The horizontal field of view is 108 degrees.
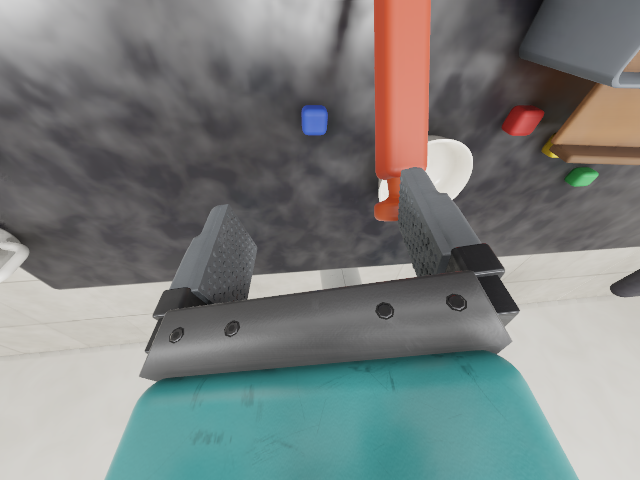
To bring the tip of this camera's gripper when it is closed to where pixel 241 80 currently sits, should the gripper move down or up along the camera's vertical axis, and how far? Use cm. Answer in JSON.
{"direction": "up", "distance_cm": 13.5}

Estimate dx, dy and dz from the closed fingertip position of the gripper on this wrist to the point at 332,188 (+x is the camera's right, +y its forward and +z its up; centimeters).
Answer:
(1.8, 19.0, 5.7)

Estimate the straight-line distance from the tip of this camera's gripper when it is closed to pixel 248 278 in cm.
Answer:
5.3

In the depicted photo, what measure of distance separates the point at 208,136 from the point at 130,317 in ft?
8.13

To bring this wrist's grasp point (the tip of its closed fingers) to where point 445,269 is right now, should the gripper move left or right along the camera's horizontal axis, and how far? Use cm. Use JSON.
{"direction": "right", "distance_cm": 4.5}

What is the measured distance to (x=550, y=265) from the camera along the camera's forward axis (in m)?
2.24

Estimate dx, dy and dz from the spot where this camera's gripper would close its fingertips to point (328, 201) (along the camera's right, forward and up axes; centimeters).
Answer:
(1.3, 20.6, 4.1)

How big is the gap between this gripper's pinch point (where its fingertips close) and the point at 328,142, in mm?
173

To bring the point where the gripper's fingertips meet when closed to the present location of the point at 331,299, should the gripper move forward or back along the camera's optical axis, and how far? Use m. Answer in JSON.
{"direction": "back", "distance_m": 0.064}

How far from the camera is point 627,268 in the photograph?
2508mm

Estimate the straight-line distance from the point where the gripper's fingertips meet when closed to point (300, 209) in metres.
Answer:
0.21

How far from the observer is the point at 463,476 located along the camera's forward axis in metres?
0.04

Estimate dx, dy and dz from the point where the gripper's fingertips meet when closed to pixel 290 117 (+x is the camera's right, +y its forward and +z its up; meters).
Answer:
(-0.030, 0.116, 0.116)

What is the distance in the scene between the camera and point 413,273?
204.8 centimetres

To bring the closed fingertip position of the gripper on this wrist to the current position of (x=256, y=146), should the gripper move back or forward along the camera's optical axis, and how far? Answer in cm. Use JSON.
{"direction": "forward", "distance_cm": 13.4}

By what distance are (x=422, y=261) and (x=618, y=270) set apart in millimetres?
4022

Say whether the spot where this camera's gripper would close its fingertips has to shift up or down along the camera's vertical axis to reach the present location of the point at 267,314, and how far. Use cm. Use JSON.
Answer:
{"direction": "down", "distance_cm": 3.6}

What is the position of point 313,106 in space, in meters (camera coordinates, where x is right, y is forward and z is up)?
(-0.007, 0.233, 0.134)

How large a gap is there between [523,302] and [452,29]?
3.74 metres

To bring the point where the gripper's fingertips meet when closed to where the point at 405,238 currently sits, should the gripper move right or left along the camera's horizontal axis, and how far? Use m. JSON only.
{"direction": "right", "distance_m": 0.047}
